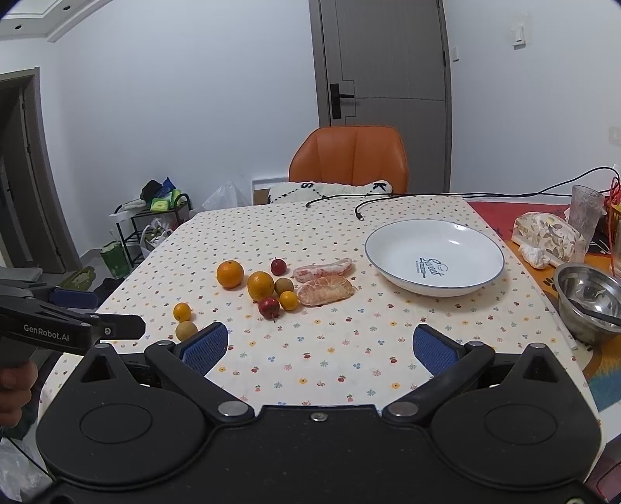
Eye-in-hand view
**Relative to point [502, 277], how far back does the empty white plate at [434, 258] sit?**
6 cm

**Which sits further from the lens, point [347, 352] or the wrapped packet at [547, 236]?**
the wrapped packet at [547, 236]

**Which of these is closer to the viewer: point [439, 430] or point [124, 141]?**
point [439, 430]

**Distance, the wrapped packet at [547, 236] to the empty white plate at [434, 258]?**
22 cm

**What's the depth of point [255, 85] in this frame?**
162 cm

